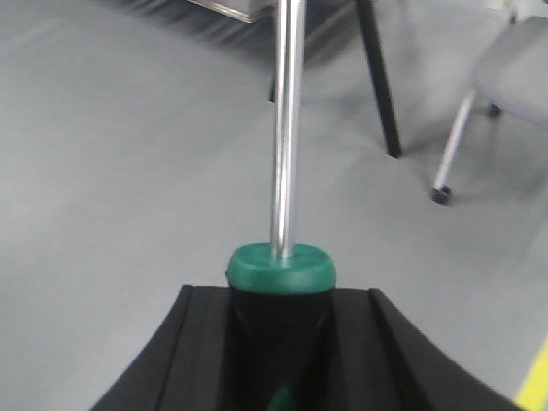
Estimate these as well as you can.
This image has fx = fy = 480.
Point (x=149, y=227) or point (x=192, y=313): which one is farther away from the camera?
point (x=149, y=227)
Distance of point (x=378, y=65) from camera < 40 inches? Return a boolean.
false
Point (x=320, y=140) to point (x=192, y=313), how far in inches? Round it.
67 inches
